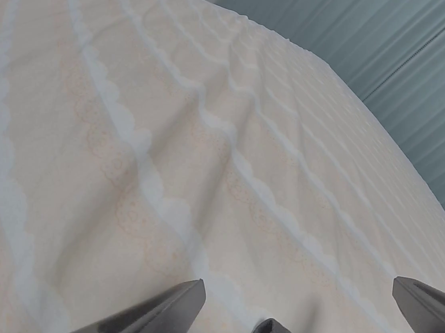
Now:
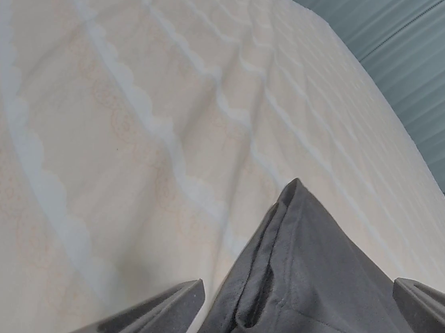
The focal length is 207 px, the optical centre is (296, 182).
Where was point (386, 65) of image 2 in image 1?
[390, 104]
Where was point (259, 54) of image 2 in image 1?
[234, 101]
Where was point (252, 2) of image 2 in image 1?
[238, 39]
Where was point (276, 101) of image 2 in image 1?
[252, 169]
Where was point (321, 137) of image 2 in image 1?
[320, 213]
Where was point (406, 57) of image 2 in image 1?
[409, 94]
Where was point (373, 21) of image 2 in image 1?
[373, 59]
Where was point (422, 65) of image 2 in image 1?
[427, 101]
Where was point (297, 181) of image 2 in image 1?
[273, 322]
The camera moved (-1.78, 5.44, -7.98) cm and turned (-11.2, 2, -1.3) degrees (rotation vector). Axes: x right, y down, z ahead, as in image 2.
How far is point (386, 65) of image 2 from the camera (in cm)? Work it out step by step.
Same point in image 1: (390, 104)
Lens distortion: too large to triangulate
Estimated depth ≈ 132.3 cm
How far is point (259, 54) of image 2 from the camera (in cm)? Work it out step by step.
Same point in image 1: (234, 101)
Lens distortion: too large to triangulate
Estimated depth ≈ 26.0 cm
